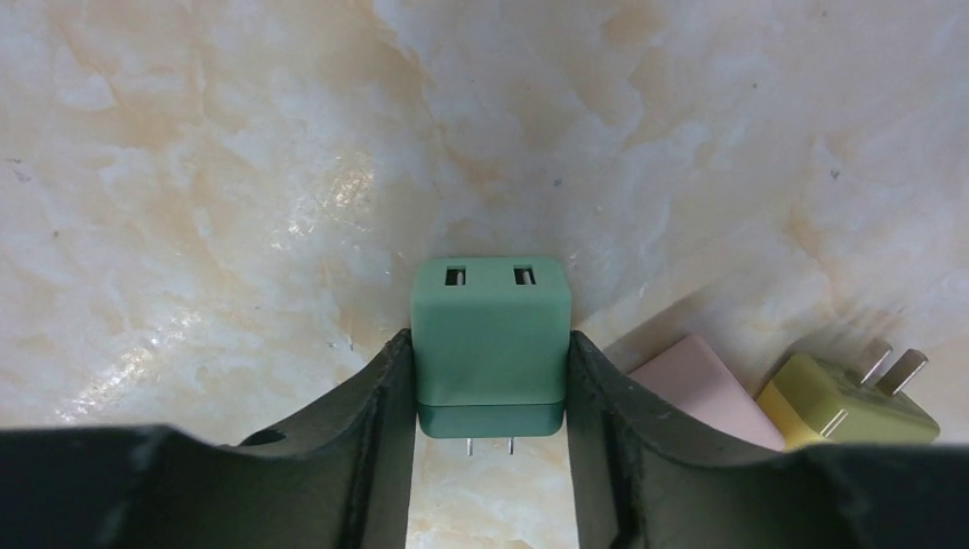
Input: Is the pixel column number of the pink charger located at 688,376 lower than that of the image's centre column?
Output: No
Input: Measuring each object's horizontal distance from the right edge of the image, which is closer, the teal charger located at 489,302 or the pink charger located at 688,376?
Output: The pink charger
